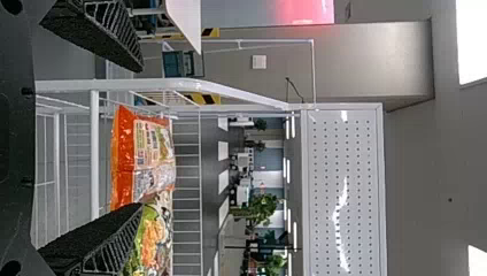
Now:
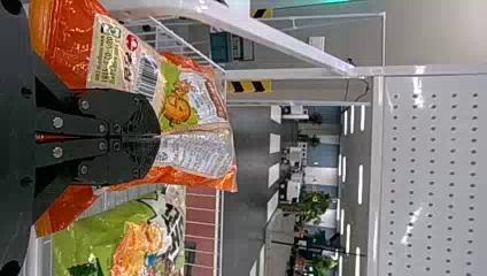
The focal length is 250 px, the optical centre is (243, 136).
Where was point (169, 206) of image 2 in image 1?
[163, 208]
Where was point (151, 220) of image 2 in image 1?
[156, 218]
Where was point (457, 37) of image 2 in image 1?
[366, 61]
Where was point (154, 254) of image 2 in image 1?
[160, 242]
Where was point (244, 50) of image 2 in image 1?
[194, 66]
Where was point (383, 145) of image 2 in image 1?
[308, 156]
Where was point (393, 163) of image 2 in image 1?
[315, 169]
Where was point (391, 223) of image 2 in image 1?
[316, 205]
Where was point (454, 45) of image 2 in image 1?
[365, 67]
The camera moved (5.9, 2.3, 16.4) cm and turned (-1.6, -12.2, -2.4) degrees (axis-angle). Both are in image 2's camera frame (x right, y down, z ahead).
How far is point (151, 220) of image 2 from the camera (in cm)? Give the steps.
In image 1: (156, 218)
Lens distortion: small
With the camera's turn undone = (156, 218) rotated by (1.6, 12.2, 2.4) degrees = (210, 204)
Parallax in x = 210 - 151 = 59 px
Pixels from centre = 210 - 243 = -33 px
Depth = (focal length * move right - pixels from centre * move ahead) / parallax = (250 * 5.9 - (-33) * 16.4) / 59 = (1475 - (-541.2)) / 59 = 2016.2 / 59 = 34.2 cm
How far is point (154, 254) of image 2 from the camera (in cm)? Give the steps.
In image 1: (160, 242)
Lens distortion: small
With the camera's turn undone = (160, 242) rotated by (1.6, 12.2, 2.4) degrees = (213, 227)
Parallax in x = 213 - 154 = 59 px
Pixels from centre = 213 - 243 = -30 px
Depth = (focal length * move right - pixels from centre * move ahead) / parallax = (250 * 5.9 - (-30) * 16.4) / 59 = (1475 - (-492)) / 59 = 1967 / 59 = 33.3 cm
